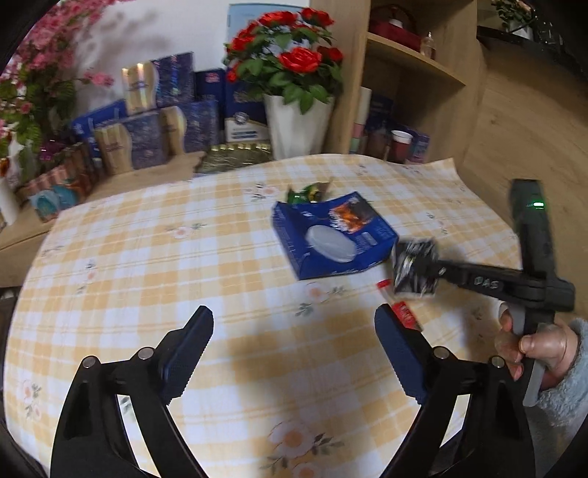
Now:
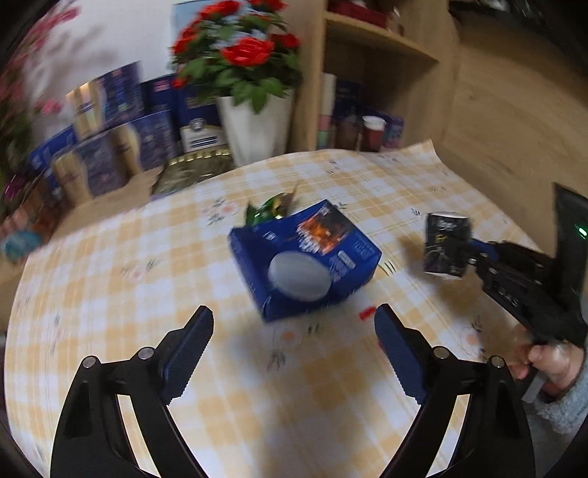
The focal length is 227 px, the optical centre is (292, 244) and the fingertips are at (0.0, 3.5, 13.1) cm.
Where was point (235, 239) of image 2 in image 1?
[278, 211]
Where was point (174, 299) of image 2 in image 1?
[218, 254]
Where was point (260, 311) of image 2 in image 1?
[295, 269]
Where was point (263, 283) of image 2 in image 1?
[302, 242]
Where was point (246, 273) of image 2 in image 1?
[286, 237]
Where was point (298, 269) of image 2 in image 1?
[331, 238]
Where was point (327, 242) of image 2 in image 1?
[355, 224]
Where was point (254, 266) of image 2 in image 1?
[295, 231]
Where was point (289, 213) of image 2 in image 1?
[323, 200]
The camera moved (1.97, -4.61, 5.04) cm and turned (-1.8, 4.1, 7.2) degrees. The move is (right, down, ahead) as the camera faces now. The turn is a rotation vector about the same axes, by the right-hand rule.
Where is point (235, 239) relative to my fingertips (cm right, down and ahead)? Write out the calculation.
Match in image 1: (278, 211)
Lens distortion: small
Corrected for the turn = (278, 211) rotated by (1.8, -4.1, -7.2) degrees = (257, 206)
Parallax in y = 206 - 239 = -33 px
Pixels from centre = 206 - 244 = -38 px
Depth = (focal length · move down - pixels from centre · move ahead) / parallax = (227 · (-4.61) - (-38) · 5.04) / (-33) = (-1046.47 - (-191.52)) / (-33) = -854.95 / (-33) = 25.9 cm
Right of the camera ≈ -6.7 cm
Down from the camera ≈ -0.6 cm
Offset = (right, down, depth) - fingertips = (-6.7, -0.6, 25.9) - (0.0, 3.5, 13.1) = (-6.7, -4.1, 12.8) cm
Between the fingers? no
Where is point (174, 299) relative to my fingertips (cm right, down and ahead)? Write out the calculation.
Match in image 1: (218, 254)
Lens distortion: too large to triangulate
Depth by eye ≈ 23.4 cm
Right of the camera ≈ -13.7 cm
Down from the camera ≈ 6.4 cm
Offset = (right, down, depth) - fingertips = (-13.7, 6.4, 23.4) - (0.0, 3.5, 13.1) = (-13.7, 2.9, 10.3) cm
Between the fingers? no
